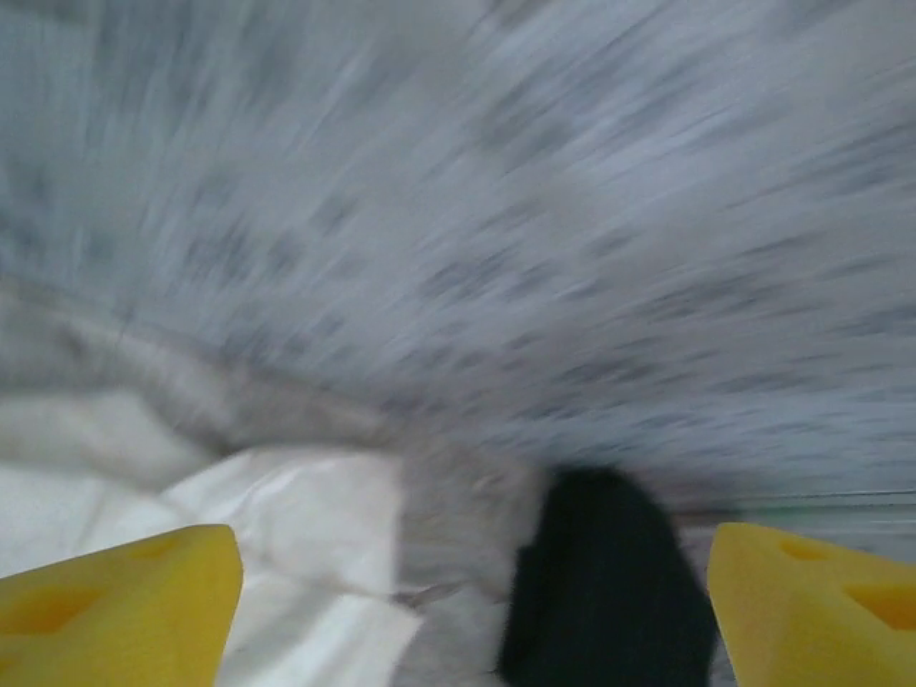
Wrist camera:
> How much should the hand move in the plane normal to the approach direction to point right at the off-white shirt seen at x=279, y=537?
0.100 m left / 0.144 m down.
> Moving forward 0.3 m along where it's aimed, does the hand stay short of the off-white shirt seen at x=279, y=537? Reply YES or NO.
NO.
